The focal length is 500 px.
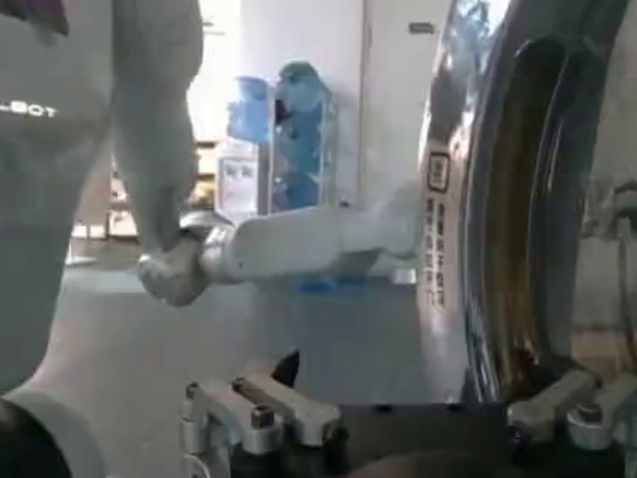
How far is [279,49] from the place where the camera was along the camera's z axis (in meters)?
3.614

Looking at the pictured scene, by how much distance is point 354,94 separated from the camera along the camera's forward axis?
352.5cm

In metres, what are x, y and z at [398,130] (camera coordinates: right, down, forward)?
(0.571, -0.764, 3.485)

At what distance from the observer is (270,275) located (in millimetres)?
614

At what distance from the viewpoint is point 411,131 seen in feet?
11.362

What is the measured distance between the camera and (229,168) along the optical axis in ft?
10.969

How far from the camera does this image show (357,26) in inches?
137.15

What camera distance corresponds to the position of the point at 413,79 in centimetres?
343.9

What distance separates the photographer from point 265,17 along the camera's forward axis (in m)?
3.615

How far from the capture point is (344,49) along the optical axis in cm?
351.6

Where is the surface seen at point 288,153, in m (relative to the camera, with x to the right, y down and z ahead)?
(-0.181, -0.553, 3.285)
